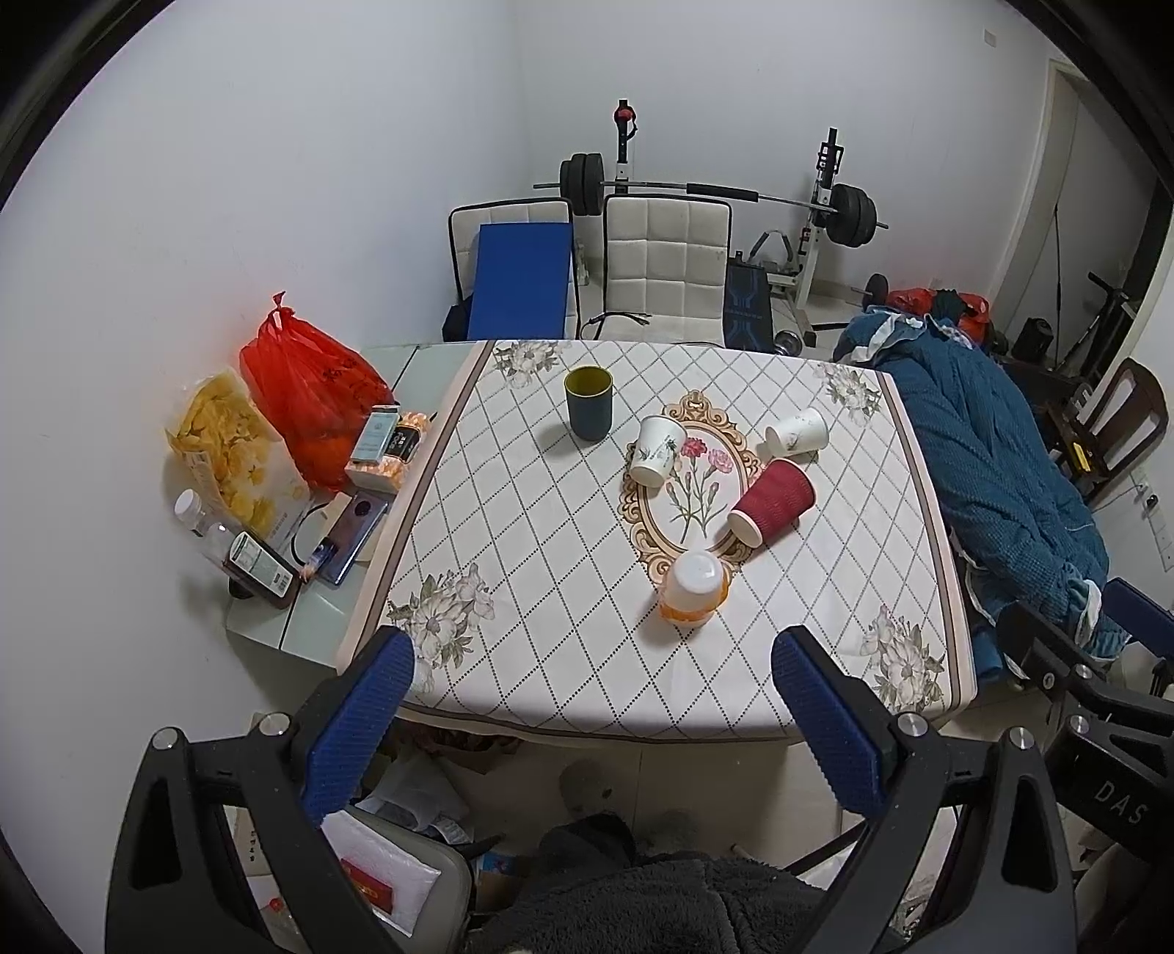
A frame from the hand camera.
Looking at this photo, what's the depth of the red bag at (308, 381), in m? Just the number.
0.586

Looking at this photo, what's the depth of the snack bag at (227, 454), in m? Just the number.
0.471

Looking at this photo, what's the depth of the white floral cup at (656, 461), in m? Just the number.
0.602

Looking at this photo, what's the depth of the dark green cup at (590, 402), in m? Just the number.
0.624

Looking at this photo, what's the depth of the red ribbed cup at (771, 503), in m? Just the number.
0.539

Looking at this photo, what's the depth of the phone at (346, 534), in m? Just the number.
0.609

